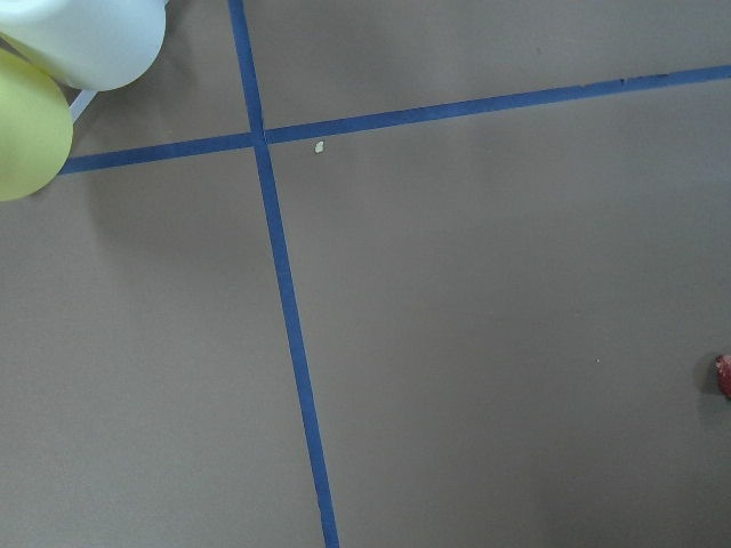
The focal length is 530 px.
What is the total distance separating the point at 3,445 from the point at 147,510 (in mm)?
105

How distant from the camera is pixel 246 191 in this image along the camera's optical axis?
364mm

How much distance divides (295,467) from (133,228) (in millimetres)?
200

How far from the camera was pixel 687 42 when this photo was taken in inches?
15.48

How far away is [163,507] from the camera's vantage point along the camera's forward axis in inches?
14.52

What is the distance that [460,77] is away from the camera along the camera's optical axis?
0.38 meters

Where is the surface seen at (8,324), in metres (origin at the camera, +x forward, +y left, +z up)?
(0.350, 0.237, -0.031)

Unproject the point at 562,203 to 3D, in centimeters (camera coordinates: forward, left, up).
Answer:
(38.9, -14.4, 5.4)

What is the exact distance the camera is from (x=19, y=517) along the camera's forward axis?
358mm

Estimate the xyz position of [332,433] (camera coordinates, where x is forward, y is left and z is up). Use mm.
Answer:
(380, 24, -111)

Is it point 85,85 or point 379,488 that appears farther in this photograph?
point 379,488

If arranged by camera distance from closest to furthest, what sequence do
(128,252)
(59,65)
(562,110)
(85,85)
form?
(59,65) → (85,85) → (128,252) → (562,110)

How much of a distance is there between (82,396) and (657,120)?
1.490 ft

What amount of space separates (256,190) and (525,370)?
0.768ft

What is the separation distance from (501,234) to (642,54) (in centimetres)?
17.0

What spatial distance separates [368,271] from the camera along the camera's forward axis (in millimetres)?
376

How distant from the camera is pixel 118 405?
1.186 feet

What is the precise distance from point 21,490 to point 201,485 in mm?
119

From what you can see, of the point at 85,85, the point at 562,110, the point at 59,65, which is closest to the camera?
the point at 59,65

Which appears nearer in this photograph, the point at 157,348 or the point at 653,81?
the point at 157,348

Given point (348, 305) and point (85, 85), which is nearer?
point (85, 85)

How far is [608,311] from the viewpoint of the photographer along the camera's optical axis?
397 mm

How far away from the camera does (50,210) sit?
350 millimetres
